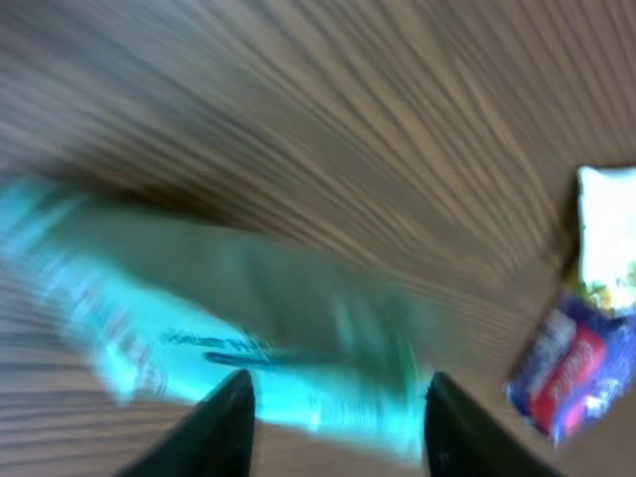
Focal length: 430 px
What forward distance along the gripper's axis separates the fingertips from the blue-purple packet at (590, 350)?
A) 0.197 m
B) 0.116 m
A) 0.197 m
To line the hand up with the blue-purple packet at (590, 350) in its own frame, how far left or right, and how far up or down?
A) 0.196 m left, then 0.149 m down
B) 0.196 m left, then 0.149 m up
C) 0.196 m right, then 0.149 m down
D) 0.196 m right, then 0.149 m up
C) 0.196 m right, then 0.149 m down
